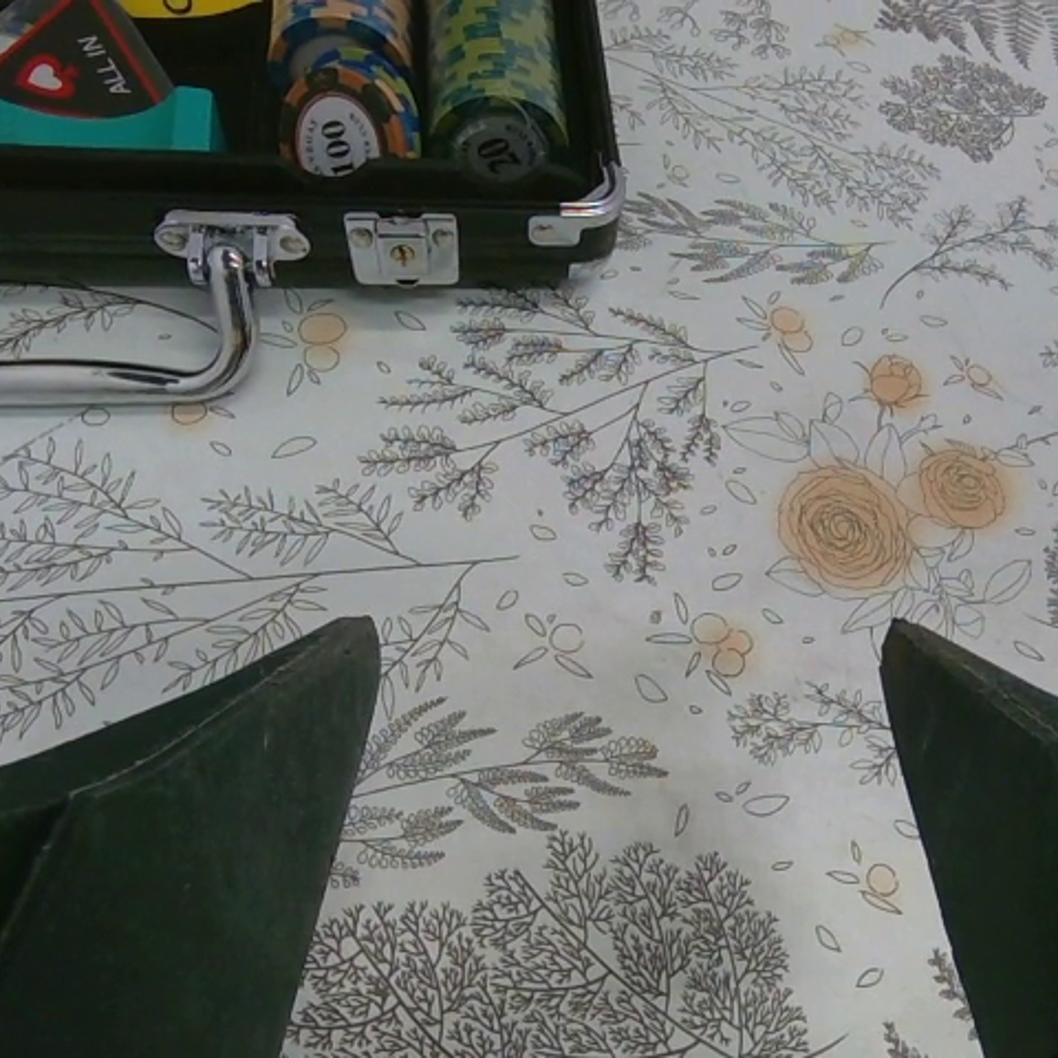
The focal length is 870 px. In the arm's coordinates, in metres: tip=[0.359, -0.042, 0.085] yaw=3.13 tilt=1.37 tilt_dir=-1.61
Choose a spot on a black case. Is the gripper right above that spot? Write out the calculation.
Black case: at (36, 214)
Where the gripper would land: (587, 740)
Offset right in the picture ~ -0.143 m
Offset up in the picture ~ 0.110 m
Picture right, in the arm's axes = (cos(yaw), sin(yaw)) = (cos(3.13), sin(3.13)) = (-1.000, 0.012)
Picture up, in the arm's axes = (-sin(yaw), cos(yaw)) = (-0.012, -1.000)
Move = offset right * picture right + offset up * picture up = -0.143 * (-1.000, 0.012) + 0.110 * (-0.012, -1.000) = (0.142, -0.112) m
Target = tip + move = (0.359, -0.042) + (0.142, -0.112) = (0.501, -0.154) m
Length of the move = sqrt(0.142**2 + (-0.112)**2) = 0.181 m
Lined up (within 0.02 m)? 0.181 >= 0.02, so no
